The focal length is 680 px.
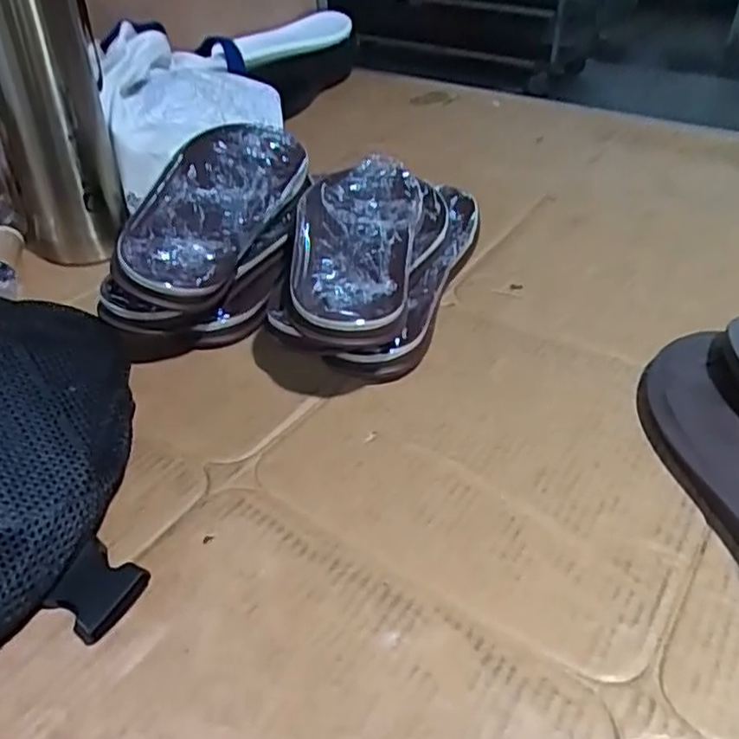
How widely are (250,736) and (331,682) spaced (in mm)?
40

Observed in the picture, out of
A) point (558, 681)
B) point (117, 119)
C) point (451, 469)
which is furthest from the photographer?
point (117, 119)

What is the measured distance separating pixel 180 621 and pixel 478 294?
1.133 feet

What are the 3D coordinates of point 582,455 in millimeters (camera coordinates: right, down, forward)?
(130, 52, 413)

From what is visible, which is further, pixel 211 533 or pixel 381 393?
pixel 381 393

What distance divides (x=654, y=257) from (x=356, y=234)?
11.03 inches

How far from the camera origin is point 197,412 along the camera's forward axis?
1.466ft

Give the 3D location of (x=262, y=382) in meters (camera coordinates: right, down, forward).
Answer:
(-0.075, 0.009, 0.477)

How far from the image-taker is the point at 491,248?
610 millimetres

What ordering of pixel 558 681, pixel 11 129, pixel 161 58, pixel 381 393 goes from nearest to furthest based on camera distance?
pixel 558 681, pixel 381 393, pixel 11 129, pixel 161 58

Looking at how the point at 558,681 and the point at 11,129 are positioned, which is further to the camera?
the point at 11,129

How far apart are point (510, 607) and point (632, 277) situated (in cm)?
35.3

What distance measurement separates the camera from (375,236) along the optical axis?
49.8cm

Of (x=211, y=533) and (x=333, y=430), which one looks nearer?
(x=211, y=533)

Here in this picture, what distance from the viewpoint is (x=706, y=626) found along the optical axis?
1.060 feet

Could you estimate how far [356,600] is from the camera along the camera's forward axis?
33.6 centimetres

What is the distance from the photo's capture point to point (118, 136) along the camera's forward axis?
604mm

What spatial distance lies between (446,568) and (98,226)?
1.397ft

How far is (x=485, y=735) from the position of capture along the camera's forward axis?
28.4 centimetres

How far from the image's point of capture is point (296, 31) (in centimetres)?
94.8

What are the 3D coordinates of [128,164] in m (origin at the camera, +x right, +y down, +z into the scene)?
(-0.213, -0.181, 0.599)

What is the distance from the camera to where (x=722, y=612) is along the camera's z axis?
1.076ft

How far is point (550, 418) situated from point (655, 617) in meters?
0.147
